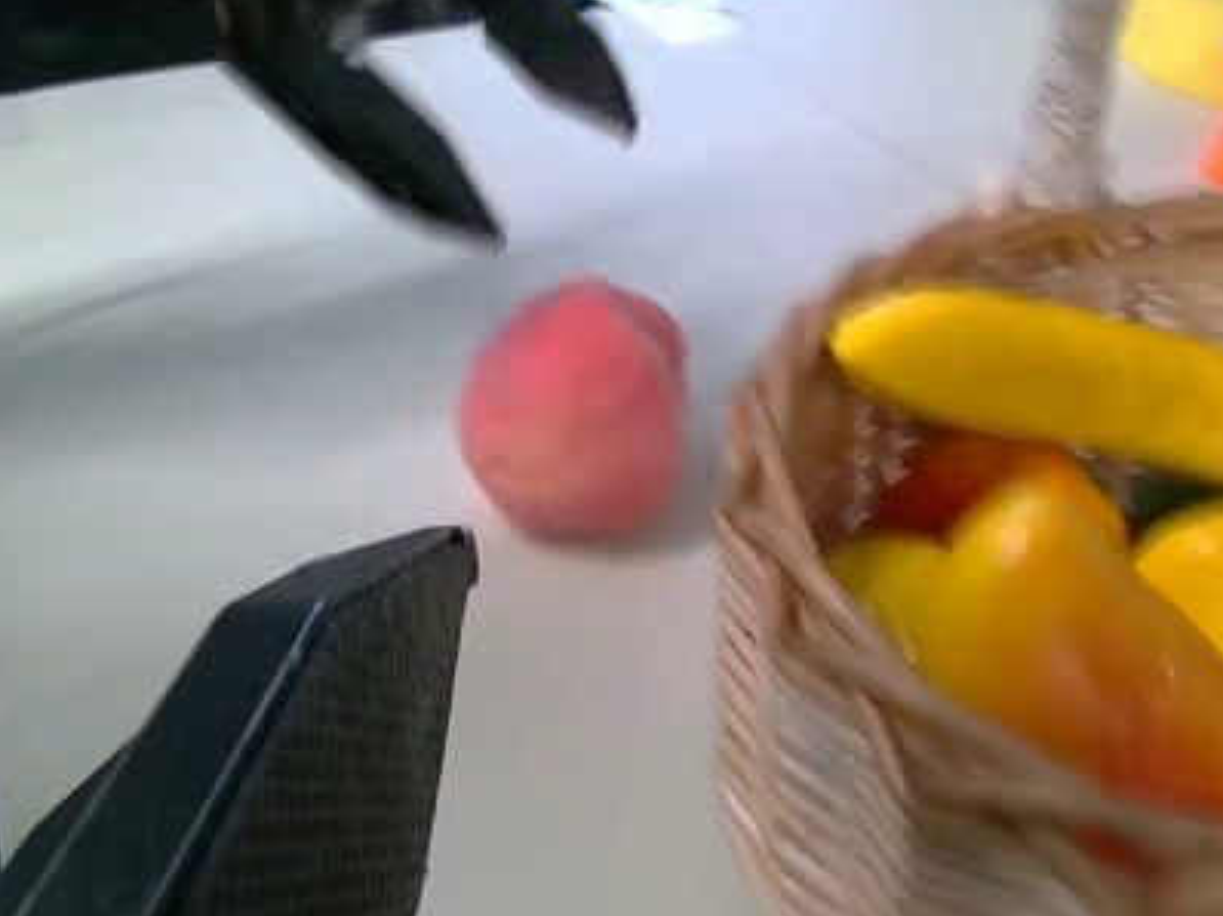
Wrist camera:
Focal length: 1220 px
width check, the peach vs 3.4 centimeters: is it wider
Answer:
yes
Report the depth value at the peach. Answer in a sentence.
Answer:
By my estimate, the peach is 31.7 centimeters from the camera.
